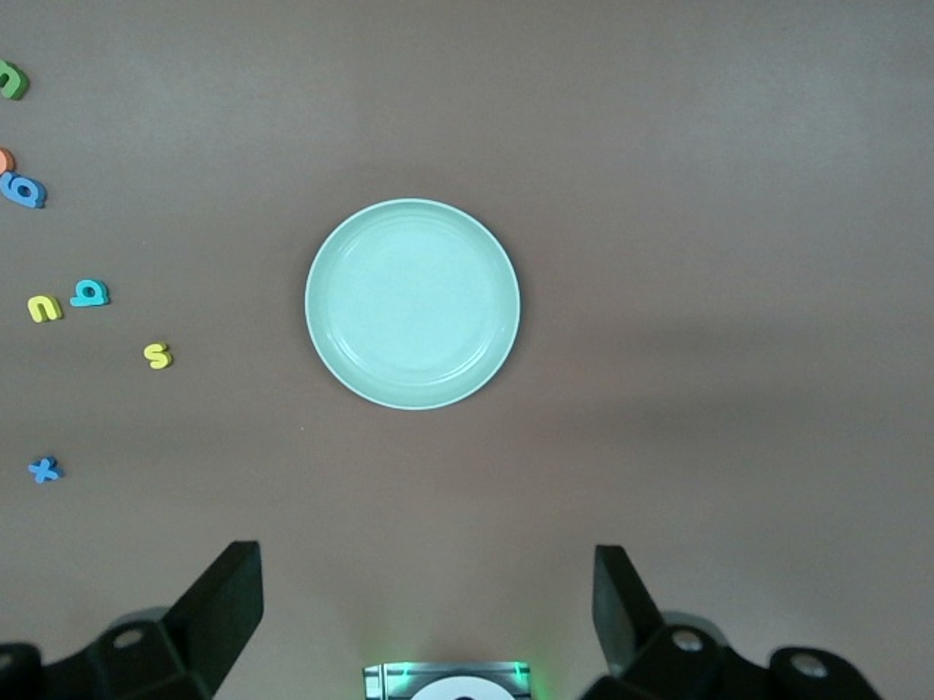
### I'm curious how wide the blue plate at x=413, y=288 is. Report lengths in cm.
Something like 19.8 cm.

